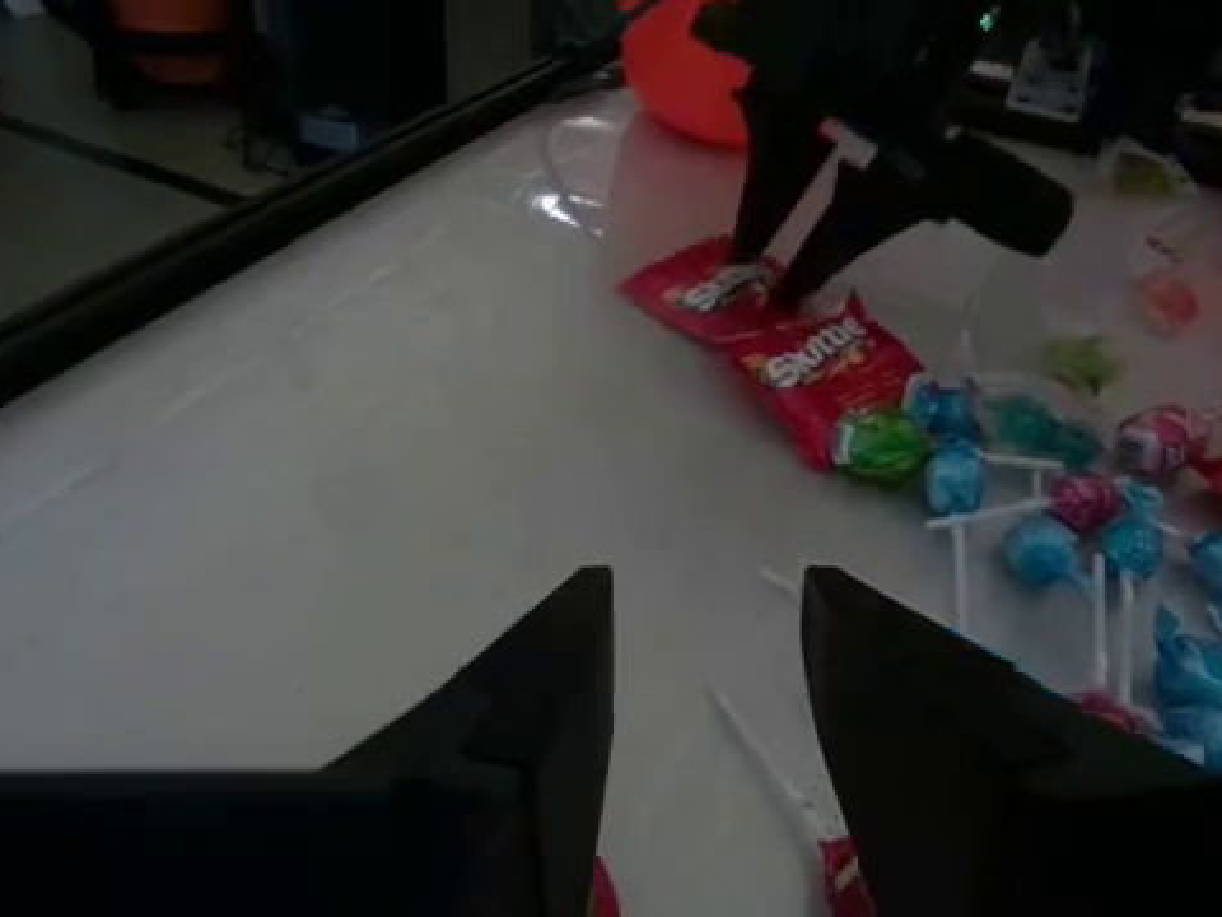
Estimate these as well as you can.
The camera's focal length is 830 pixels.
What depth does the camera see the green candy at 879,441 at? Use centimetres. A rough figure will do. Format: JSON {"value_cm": 29}
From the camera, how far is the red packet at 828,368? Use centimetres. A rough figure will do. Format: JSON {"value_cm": 32}
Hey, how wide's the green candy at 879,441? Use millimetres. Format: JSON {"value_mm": 34}
